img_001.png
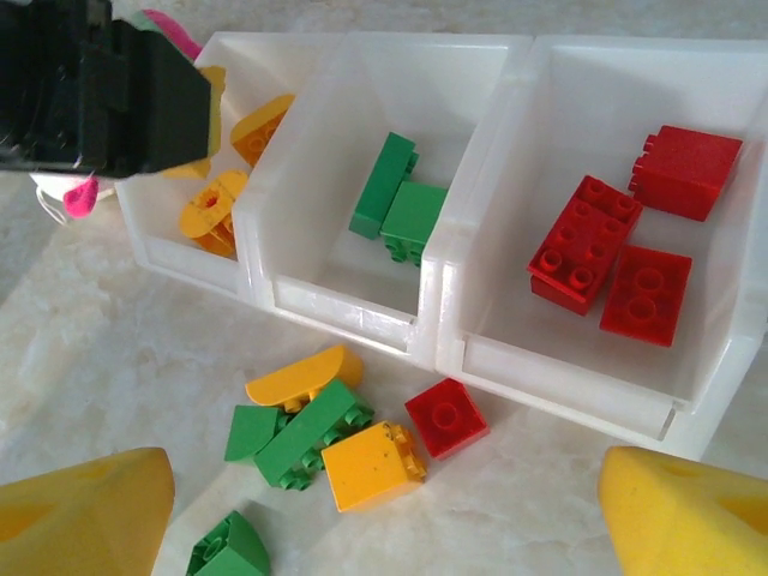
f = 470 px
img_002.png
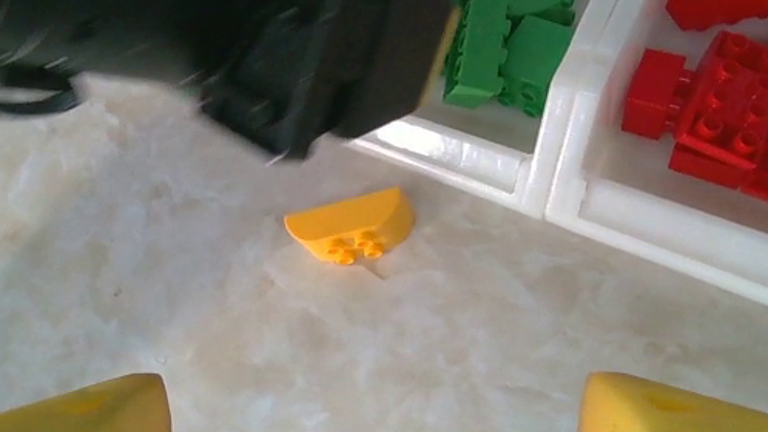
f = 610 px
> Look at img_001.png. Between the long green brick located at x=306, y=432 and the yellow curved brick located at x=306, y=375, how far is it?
Around 1.2 inches.
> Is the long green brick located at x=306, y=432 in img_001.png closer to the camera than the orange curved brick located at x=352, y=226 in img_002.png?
Yes.
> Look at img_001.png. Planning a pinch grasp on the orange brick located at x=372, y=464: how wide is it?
Around 1.9 inches.
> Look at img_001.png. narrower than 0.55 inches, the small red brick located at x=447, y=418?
No.
